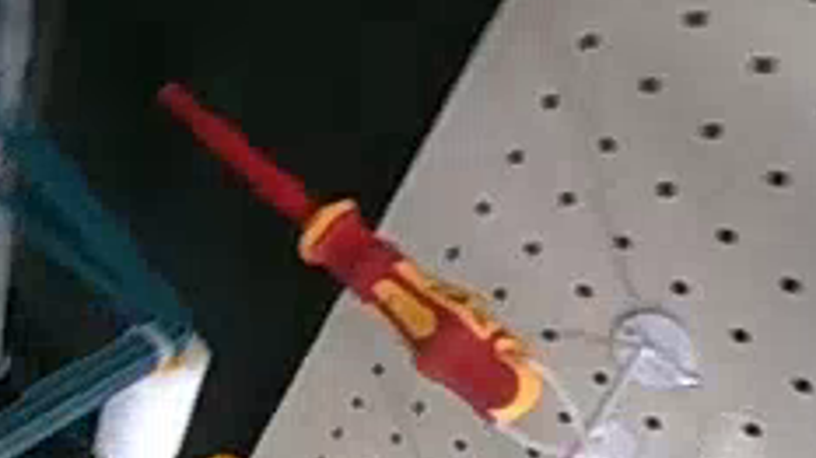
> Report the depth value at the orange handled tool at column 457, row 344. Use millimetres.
roughly 254 mm
